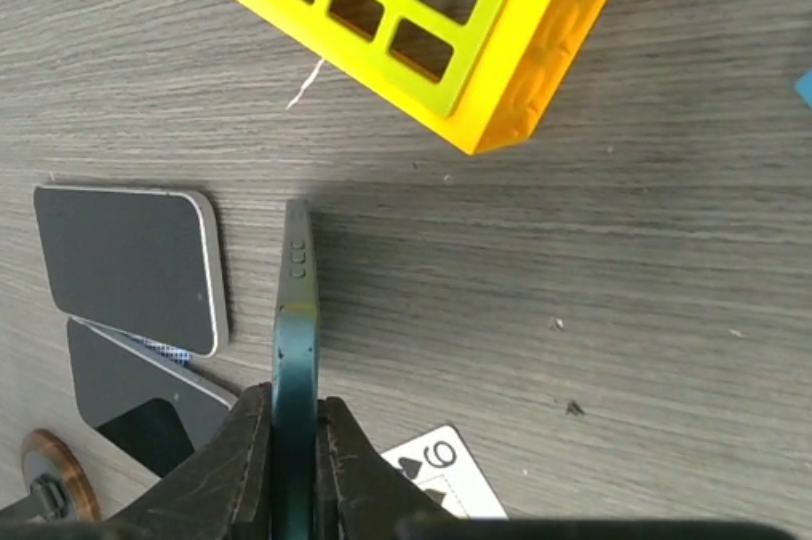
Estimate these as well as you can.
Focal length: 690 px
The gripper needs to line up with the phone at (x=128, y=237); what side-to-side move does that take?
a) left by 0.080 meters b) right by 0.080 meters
a
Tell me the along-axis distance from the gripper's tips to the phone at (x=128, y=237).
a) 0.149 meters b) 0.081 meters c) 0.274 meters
a
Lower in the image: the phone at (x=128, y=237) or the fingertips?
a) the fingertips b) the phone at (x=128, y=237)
a
